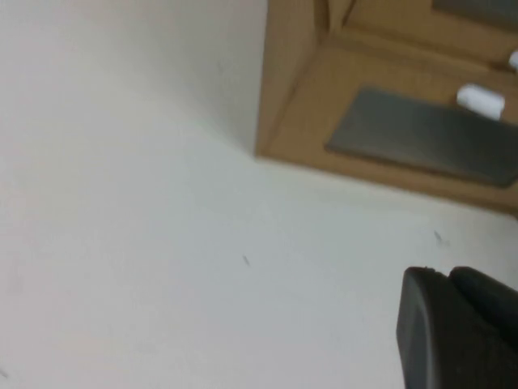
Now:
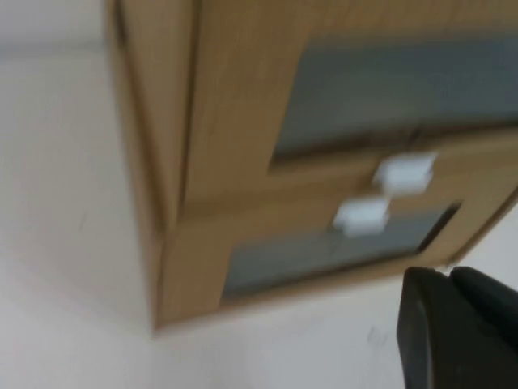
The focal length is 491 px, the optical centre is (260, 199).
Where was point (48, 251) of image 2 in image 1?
[187, 78]
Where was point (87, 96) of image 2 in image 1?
out of view
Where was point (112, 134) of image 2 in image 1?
[261, 16]
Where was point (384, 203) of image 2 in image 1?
[503, 100]
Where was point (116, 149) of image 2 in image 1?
[261, 28]
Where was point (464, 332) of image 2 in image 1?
on the gripper
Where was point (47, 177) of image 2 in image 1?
[200, 28]
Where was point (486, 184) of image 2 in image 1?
out of view
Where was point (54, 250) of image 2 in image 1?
[192, 79]
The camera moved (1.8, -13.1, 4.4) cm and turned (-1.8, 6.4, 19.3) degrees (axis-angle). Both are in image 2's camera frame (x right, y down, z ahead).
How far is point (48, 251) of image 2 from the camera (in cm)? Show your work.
Same point in image 1: (187, 78)
Lens distortion: small
Corrected for the turn = (187, 78) rotated by (1.8, -6.4, -19.3) degrees = (90, 100)
Parallax in y = 100 − 251 = -151 px
Pixels from centre = 100 − 199 = -99 px
Depth = (focal length × move down − pixels from centre × move ahead) / parallax = (491 × (-13.1) − (-99) × 4.4) / (-151) = (-6432.1 − (-435.6)) / (-151) = -5996.5 / (-151) = 39.7 cm
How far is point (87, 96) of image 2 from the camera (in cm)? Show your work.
Same point in image 1: out of view, so can't triangulate
Estimated depth ≈ 51.1 cm
